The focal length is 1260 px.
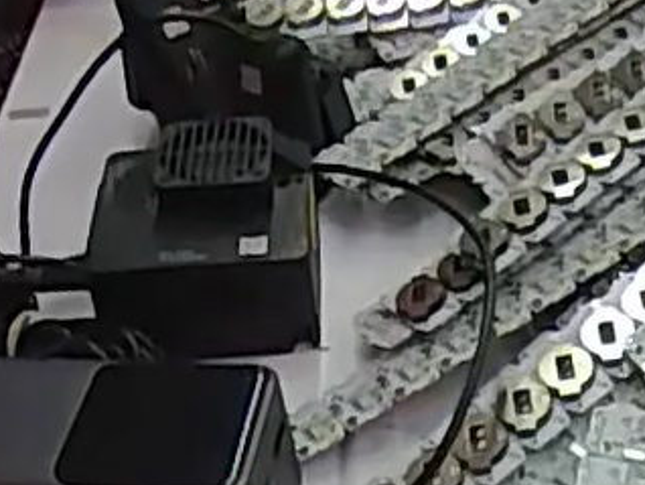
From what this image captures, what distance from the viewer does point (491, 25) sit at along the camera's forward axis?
547 mm

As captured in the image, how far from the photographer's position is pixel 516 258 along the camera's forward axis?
1.393 feet

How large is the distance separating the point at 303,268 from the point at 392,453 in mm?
71

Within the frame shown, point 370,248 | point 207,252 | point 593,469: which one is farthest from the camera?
point 370,248

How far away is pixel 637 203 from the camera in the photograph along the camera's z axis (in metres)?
0.431

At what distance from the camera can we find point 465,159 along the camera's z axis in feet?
1.536

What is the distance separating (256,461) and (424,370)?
0.265 feet

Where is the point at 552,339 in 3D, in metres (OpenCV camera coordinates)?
(0.074, 0.031, 0.400)

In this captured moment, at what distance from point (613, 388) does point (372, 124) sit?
173mm

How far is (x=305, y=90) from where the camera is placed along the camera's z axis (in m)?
0.487

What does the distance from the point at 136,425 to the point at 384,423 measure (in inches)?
3.52

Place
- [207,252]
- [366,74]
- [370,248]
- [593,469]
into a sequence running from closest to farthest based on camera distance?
[593,469] < [207,252] < [370,248] < [366,74]

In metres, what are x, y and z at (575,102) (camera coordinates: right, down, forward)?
(0.094, -0.052, 0.469)

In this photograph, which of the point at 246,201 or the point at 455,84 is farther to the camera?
the point at 455,84

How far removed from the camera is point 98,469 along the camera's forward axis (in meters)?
0.347

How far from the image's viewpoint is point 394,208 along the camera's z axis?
0.506m

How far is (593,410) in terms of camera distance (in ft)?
1.236

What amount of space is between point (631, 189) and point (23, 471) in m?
0.223

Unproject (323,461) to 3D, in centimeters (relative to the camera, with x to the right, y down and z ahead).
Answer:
(0.0, 7.0, 40.2)

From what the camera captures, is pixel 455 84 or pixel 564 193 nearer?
pixel 564 193

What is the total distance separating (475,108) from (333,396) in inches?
5.78

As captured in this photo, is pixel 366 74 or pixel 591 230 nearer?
pixel 591 230

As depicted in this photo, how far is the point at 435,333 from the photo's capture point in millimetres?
420
